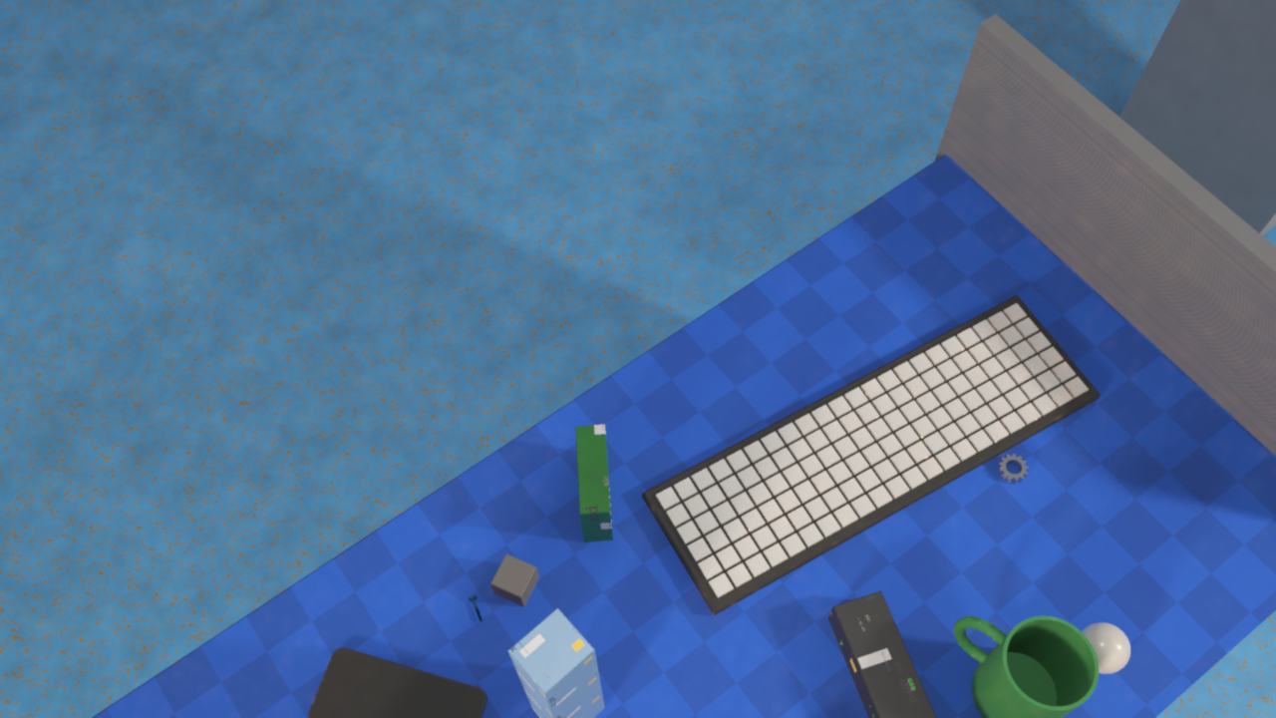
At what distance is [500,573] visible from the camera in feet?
3.46

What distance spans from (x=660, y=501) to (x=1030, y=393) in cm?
37.2

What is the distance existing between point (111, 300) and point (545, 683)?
1420mm

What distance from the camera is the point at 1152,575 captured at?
1.08 m

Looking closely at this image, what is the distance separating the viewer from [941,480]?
1108 mm

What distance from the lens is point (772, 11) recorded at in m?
2.25

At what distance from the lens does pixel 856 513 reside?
3.590ft

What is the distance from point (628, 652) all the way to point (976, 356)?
1.452 feet

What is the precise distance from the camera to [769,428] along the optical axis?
3.726ft

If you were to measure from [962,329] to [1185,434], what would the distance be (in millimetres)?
230

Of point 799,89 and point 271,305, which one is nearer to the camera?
point 271,305

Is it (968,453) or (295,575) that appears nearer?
(968,453)

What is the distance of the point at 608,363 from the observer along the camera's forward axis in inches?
74.92

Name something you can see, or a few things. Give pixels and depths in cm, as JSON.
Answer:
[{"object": "ball", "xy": [1109, 646], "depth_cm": 100.5}, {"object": "box", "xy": [558, 670], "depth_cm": 85.0}]

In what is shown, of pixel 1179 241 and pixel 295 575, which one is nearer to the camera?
pixel 1179 241

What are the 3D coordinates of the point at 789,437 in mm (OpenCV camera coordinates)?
(143, 74, 1128)

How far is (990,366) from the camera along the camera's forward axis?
45.69 inches

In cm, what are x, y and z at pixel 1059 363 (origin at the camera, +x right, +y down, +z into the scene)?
(41.1, 0.4, 116.5)
